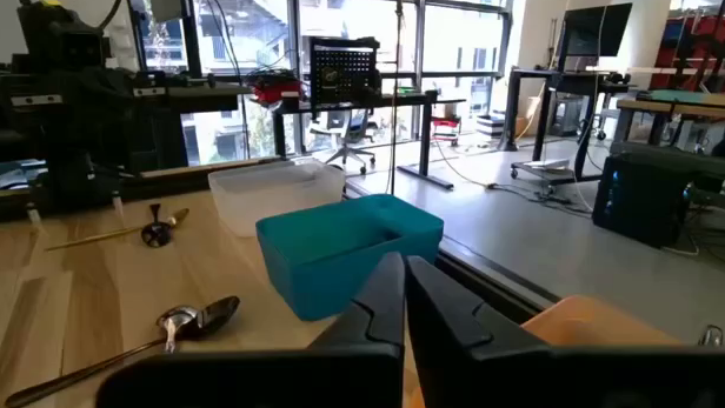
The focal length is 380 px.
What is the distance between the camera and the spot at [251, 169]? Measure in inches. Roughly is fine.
26 in
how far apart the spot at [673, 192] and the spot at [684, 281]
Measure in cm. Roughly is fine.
55 cm
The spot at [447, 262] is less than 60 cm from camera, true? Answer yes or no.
yes
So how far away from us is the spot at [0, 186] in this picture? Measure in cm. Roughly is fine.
72 cm
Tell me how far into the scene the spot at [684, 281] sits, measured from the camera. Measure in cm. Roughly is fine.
197 cm
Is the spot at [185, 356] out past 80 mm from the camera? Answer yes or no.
no
